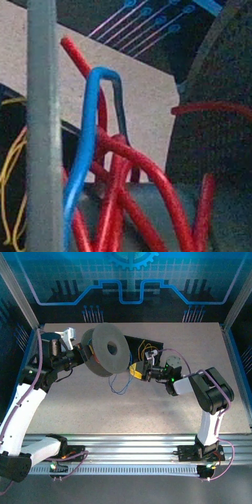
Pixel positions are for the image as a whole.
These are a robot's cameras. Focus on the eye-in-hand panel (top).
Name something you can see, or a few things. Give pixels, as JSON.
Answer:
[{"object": "yellow-orange cable", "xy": [4, 176]}]

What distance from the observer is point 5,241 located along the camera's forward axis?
1.483 ft

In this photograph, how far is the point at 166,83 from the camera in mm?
942

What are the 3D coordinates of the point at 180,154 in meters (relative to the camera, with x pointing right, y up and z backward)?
(0.021, -0.012, -0.204)

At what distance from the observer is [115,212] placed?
0.115m

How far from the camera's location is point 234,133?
165 mm

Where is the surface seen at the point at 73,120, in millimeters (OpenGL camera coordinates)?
(-72, 6, -682)

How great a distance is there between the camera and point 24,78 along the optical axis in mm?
641

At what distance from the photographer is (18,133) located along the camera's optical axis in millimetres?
505

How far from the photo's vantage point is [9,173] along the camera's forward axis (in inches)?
18.52

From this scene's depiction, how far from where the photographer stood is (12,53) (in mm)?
646
